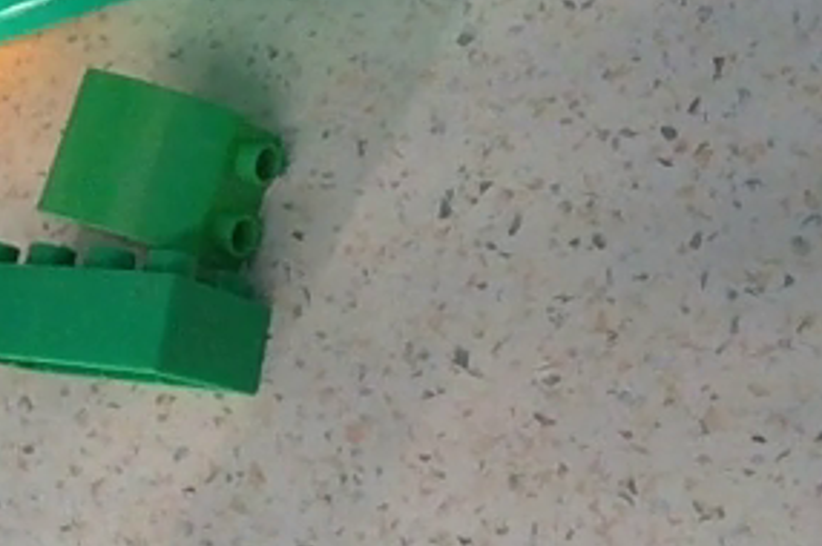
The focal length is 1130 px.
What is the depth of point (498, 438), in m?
0.21
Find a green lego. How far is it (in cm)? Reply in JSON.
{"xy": [162, 170], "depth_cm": 22.7}
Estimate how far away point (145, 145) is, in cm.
22.7
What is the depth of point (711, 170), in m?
0.21
